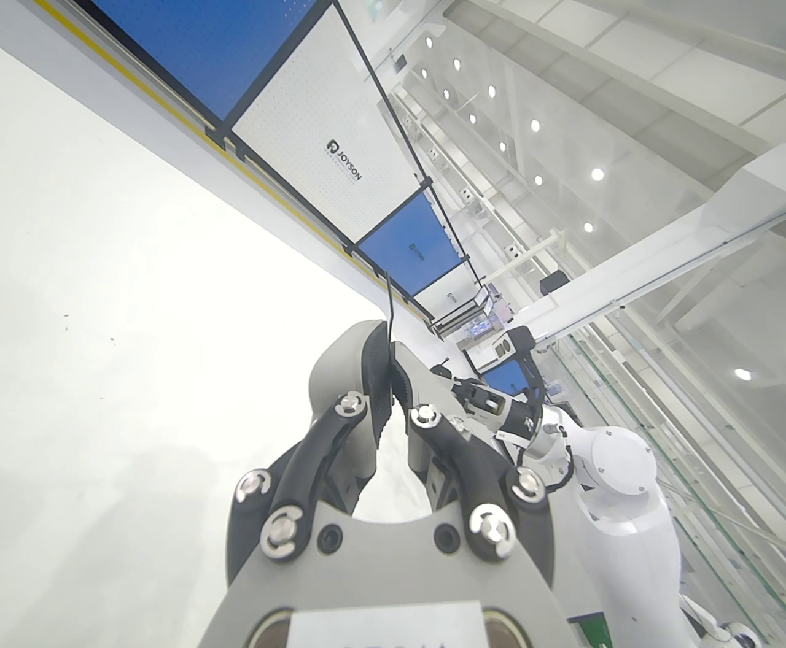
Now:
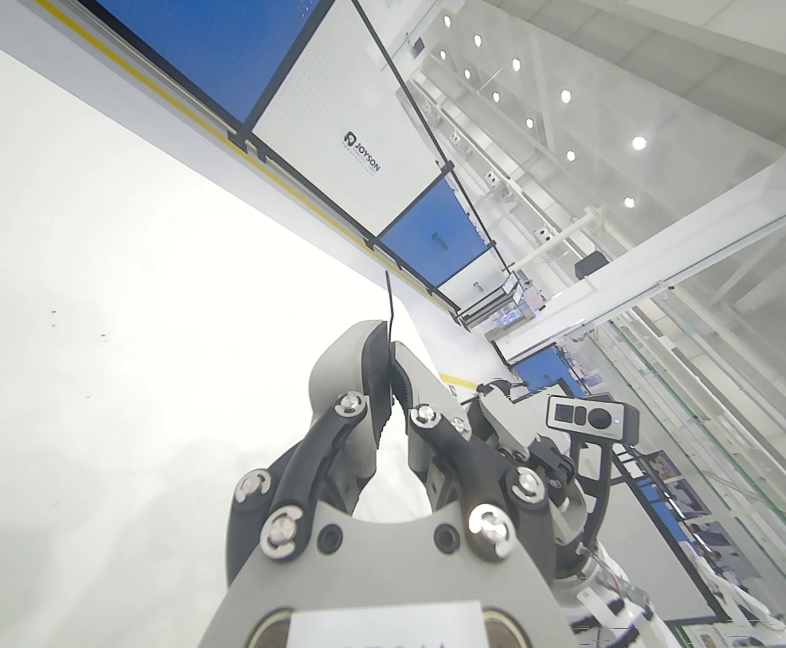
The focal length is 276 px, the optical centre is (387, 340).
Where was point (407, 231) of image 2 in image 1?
[386, 240]
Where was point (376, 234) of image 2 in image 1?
[354, 241]
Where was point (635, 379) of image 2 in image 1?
[591, 389]
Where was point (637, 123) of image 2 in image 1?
[595, 156]
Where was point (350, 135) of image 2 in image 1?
[333, 143]
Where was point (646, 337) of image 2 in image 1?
[600, 351]
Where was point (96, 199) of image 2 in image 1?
[97, 200]
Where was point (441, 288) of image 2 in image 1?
[416, 297]
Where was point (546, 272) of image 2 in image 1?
[515, 287]
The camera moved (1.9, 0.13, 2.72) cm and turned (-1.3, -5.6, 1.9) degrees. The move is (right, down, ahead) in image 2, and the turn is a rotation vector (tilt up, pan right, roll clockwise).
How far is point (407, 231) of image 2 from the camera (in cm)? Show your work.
In image 1: (386, 240)
Lens distortion: small
With the camera's turn undone = (386, 240) rotated by (1.3, 5.6, -1.9) degrees = (410, 232)
Parallax in x = 410 − 407 = 3 px, too small to triangulate
Estimated depth ≈ 257.1 cm
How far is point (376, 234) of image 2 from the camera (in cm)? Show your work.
In image 1: (354, 241)
Lens distortion: small
With the camera's turn undone = (354, 241) rotated by (1.3, 5.6, -1.9) degrees = (378, 235)
Parallax in x = 378 − 376 = 2 px, too small to triangulate
Estimated depth ≈ 253.5 cm
